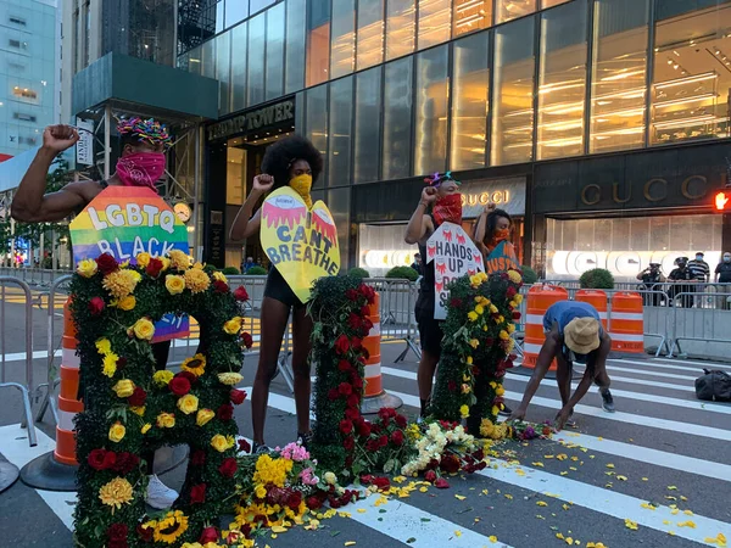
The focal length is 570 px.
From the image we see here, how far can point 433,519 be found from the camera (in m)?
3.25

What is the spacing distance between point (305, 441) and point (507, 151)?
1735 cm

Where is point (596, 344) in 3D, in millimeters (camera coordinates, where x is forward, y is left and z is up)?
(4969, -2008, -609)

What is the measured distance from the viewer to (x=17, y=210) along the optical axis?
2.98 metres

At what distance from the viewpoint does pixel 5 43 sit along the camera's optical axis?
3061 inches

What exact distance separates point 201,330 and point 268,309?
81 cm

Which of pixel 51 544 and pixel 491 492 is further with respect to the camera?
pixel 491 492

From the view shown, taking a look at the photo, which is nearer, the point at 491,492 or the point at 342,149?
the point at 491,492

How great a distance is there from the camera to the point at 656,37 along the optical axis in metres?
16.6

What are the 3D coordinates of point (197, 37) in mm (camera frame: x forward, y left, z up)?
(33469, 9812, 13880)

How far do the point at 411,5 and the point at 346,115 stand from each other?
5025 mm

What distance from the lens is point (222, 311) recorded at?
288 centimetres

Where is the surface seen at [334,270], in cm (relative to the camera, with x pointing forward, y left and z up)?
(395, 21, 2)

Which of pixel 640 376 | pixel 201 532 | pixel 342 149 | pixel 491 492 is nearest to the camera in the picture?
pixel 201 532

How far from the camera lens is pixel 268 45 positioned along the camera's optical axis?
2820cm

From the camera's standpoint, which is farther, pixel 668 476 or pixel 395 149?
pixel 395 149

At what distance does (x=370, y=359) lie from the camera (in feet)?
19.5

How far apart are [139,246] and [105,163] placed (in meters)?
29.6

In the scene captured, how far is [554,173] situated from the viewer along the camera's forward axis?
18391 mm

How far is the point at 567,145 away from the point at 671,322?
849cm

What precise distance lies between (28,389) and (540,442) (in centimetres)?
432

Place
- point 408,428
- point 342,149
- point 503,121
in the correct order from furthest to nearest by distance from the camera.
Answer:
point 342,149, point 503,121, point 408,428

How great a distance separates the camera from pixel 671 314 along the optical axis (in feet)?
37.1
